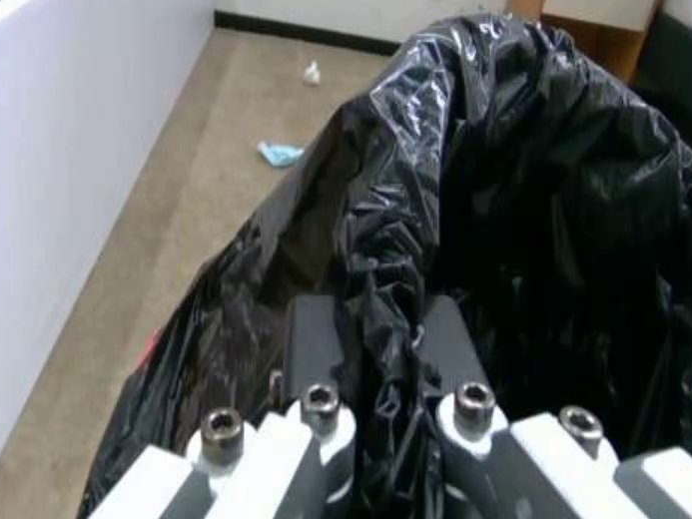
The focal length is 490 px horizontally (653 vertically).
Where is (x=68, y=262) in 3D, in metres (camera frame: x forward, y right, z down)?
(0.853, -0.506, 0.004)

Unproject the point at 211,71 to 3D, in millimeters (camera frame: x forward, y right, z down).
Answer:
(1723, -484, -506)

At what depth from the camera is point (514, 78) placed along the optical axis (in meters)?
0.176

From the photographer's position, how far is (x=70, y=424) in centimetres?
72.6

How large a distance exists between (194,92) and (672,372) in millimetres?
1596

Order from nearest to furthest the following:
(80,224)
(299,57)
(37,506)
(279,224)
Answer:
(279,224), (37,506), (80,224), (299,57)

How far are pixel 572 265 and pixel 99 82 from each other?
3.209 ft

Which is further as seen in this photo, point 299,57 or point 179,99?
point 299,57

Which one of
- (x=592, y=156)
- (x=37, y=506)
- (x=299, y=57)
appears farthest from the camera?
(x=299, y=57)

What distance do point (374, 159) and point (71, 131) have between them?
870 millimetres

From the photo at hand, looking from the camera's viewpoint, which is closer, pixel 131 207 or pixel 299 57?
pixel 131 207

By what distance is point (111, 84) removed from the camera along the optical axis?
3.275 ft

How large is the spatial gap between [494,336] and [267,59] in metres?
1.816

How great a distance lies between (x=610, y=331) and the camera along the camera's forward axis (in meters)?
0.200

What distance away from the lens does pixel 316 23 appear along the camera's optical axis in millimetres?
2065

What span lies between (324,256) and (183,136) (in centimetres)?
135.0

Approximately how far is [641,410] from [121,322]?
2.872 ft

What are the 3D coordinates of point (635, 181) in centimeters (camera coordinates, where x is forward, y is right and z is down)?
(18.4, 10.6, -2.2)

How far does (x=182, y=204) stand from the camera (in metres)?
1.165

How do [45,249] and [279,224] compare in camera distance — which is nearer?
[279,224]

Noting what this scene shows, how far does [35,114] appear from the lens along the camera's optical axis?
716mm

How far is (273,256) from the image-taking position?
0.152 meters

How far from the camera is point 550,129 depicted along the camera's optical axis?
0.182 meters
